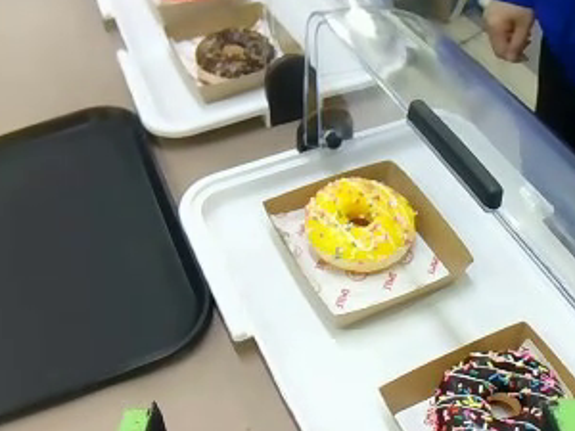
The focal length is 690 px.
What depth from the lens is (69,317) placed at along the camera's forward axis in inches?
22.47

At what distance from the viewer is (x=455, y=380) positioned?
462 mm

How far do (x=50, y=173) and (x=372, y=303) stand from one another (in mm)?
371

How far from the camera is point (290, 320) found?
55.0 cm

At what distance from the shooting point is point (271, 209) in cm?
61.2

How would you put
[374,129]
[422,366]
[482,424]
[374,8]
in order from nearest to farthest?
[482,424] → [422,366] → [374,8] → [374,129]

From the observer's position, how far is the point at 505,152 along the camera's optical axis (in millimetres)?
456

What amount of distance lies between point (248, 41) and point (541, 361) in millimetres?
503

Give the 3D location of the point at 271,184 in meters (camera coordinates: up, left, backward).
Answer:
(0.028, 0.016, -0.649)

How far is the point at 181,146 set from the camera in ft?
2.35

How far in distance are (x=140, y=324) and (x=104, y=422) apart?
92 mm

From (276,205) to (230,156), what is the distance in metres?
0.11

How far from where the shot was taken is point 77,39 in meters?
0.88

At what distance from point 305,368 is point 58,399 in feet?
0.64

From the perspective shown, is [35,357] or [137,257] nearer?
[35,357]

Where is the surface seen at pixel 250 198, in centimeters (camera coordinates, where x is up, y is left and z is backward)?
(1.6, 3.5, -64.3)

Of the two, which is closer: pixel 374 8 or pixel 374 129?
pixel 374 8

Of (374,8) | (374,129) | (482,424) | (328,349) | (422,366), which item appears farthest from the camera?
(374,129)

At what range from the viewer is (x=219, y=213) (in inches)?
24.93

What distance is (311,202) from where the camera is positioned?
60.1 centimetres

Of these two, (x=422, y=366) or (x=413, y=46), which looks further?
(x=413, y=46)

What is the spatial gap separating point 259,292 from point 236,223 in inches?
3.12

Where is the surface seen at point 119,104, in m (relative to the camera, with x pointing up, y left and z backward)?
(0.125, 0.194, -0.775)
